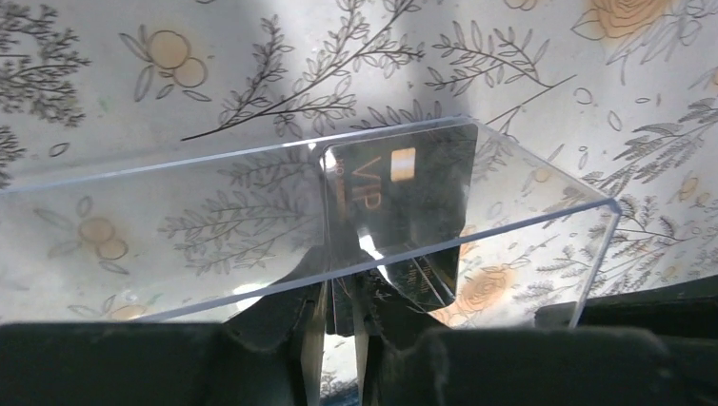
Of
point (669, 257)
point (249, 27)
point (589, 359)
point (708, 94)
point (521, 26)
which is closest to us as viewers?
point (589, 359)

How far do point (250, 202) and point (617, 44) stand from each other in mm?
144

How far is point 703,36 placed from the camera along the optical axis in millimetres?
165

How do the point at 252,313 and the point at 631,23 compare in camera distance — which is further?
the point at 631,23

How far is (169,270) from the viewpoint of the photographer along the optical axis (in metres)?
0.138

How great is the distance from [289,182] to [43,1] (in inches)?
3.07

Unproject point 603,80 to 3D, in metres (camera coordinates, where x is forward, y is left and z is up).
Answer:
(0.159, -0.093, 0.047)

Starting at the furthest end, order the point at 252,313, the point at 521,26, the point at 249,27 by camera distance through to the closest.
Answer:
the point at 521,26 → the point at 249,27 → the point at 252,313

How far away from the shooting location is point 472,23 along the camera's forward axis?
129 mm

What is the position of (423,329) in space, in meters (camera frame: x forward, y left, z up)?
(0.078, -0.012, -0.024)

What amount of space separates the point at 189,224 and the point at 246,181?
0.024m

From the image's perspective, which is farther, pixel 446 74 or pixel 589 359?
pixel 446 74

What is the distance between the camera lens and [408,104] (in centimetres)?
13.6

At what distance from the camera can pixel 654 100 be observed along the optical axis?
6.86 inches

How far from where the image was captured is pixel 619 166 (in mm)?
189

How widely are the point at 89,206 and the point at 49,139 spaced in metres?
0.022

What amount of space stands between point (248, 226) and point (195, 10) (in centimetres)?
6.9

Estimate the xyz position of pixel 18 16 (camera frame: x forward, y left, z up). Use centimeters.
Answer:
(9.1, 7.8, 4.3)

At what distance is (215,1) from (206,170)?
0.048m

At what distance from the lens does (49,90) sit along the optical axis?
3.93 inches

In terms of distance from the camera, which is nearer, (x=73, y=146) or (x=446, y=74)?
(x=73, y=146)

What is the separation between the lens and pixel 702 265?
0.268 metres

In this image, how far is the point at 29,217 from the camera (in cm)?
11.4
